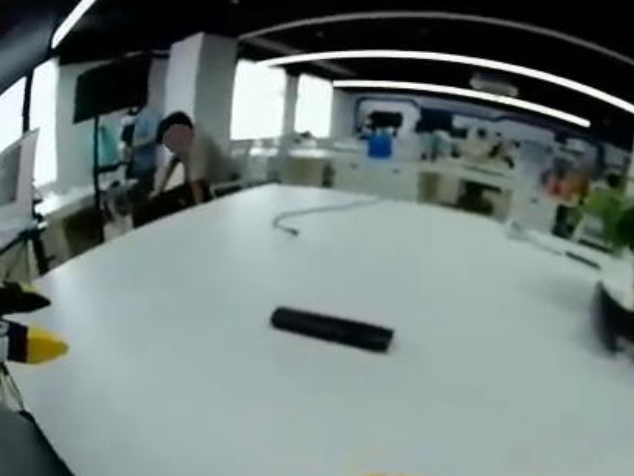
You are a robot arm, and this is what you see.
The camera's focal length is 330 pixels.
Input: What's the range from the camera to the point at (x=374, y=174)? Use a full sentence.
Output: The photo places the point at (x=374, y=174) at a depth of 2.77 m.
Input: Estimate the camera's range to the point at (x=516, y=303). Use a full sentence.
Output: In camera coordinates, the point at (x=516, y=303) has a depth of 0.46 m.
Input: ok so the point at (x=284, y=472) and the point at (x=422, y=183), which one is further away from the camera in this shot
Use a full sentence.
Output: Of the point at (x=284, y=472) and the point at (x=422, y=183), the one with the larger depth is the point at (x=422, y=183).
Input: From this vantage point, how far off is the point at (x=329, y=157)? Use a full sentence.
Output: The camera is separated from the point at (x=329, y=157) by 2.95 m.
Input: What depth does the camera see the point at (x=506, y=453) at? Use a full sentence.
Output: The point at (x=506, y=453) has a depth from the camera of 0.20 m.
Input: what is distance of the point at (x=423, y=123) to the camera
Use a full sentence.
Output: Looking through the camera, the point at (x=423, y=123) is about 4.78 m away.
